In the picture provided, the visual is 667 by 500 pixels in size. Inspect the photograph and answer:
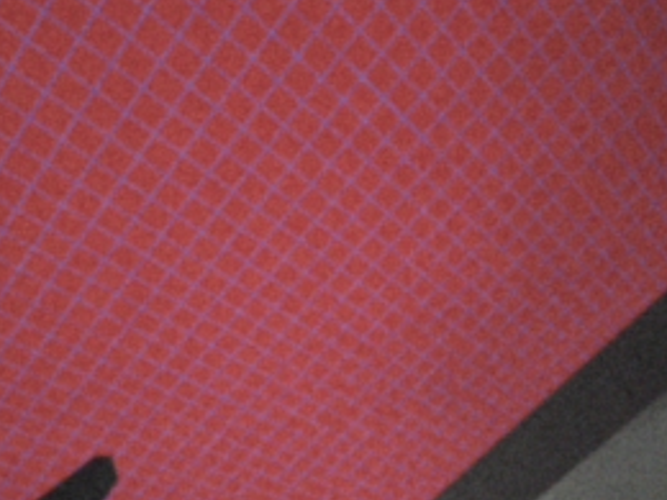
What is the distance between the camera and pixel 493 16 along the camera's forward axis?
2.707ft

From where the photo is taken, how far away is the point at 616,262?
39.64 inches

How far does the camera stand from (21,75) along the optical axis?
810 millimetres

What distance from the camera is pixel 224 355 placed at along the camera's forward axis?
1.00 m

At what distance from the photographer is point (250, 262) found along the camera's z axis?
3.073 feet

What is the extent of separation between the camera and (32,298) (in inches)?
36.47
